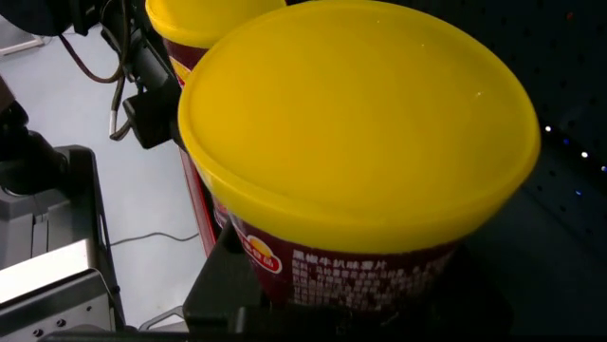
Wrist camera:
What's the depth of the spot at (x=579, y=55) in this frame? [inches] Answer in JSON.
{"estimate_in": 9.6}
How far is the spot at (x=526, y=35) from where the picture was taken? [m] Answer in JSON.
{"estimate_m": 0.272}
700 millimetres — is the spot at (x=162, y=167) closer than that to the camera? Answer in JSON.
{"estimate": false}
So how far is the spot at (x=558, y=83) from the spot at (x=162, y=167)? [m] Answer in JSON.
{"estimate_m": 1.608}
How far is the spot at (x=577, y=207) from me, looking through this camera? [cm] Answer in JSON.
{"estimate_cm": 27.4}
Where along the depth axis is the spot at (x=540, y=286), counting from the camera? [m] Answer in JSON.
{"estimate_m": 0.274}
